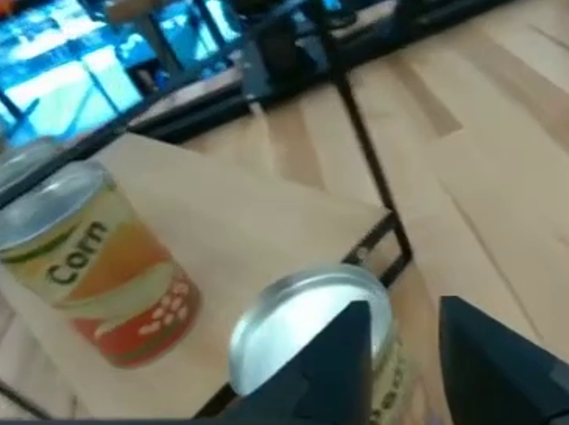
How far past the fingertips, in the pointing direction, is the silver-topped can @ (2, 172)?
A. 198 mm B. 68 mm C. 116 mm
A
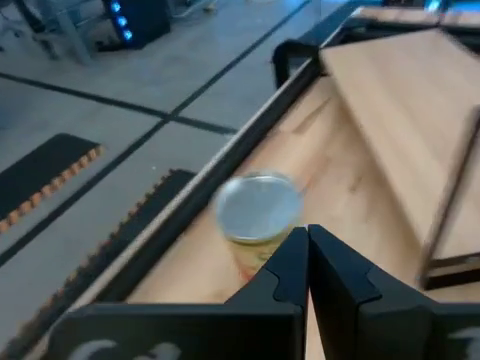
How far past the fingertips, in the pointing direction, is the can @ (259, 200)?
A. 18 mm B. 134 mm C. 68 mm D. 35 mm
B
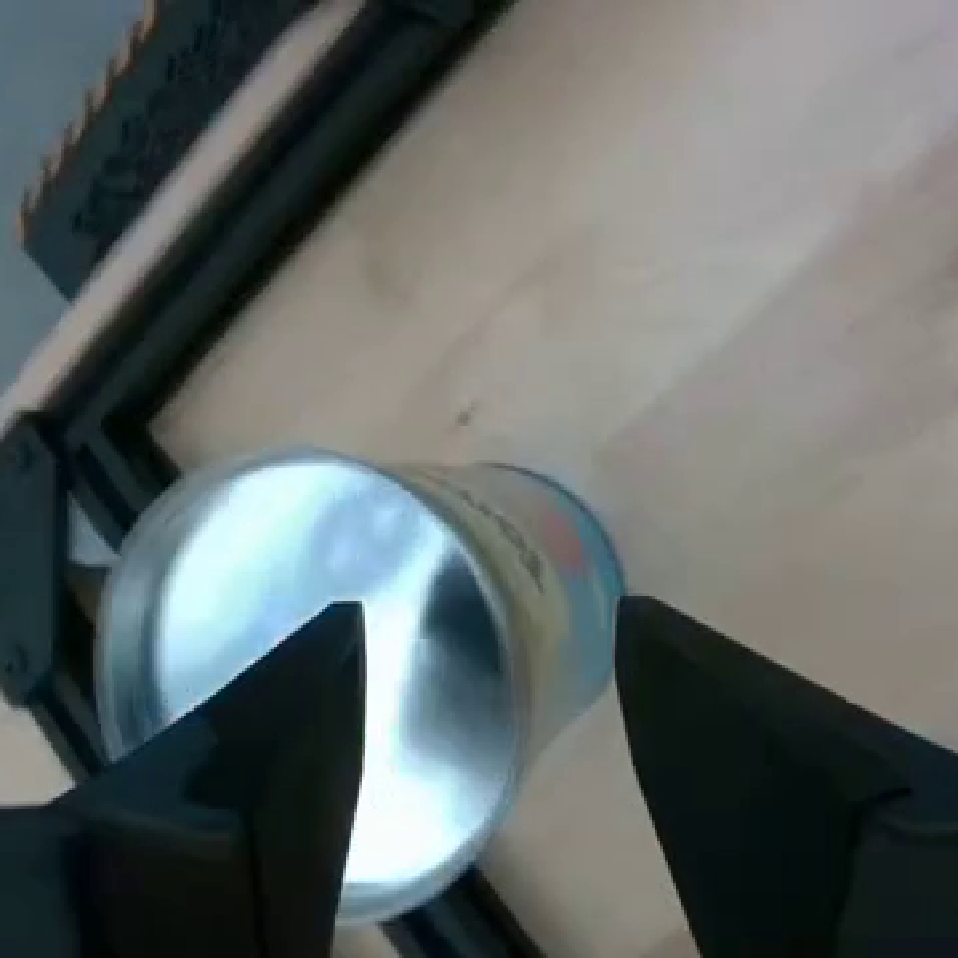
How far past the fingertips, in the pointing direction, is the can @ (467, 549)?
14 mm
